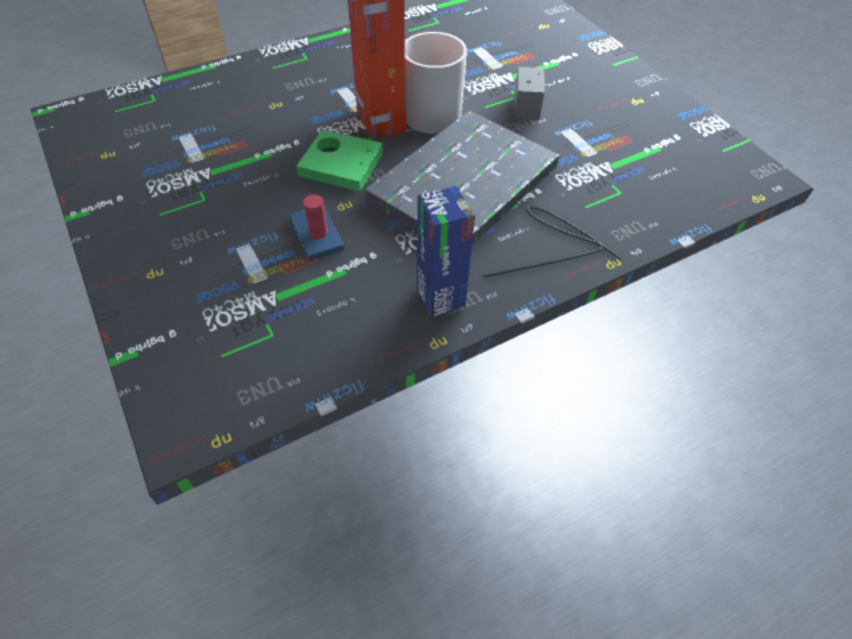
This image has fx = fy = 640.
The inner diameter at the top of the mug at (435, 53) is 3 in.
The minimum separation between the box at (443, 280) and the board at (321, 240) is 4 in.
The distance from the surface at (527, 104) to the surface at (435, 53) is 6 in.
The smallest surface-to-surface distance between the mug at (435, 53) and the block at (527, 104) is 3 in.
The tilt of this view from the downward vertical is 37°.
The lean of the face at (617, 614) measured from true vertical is 90°.
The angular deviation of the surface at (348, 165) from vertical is 90°.
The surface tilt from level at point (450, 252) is 90°.
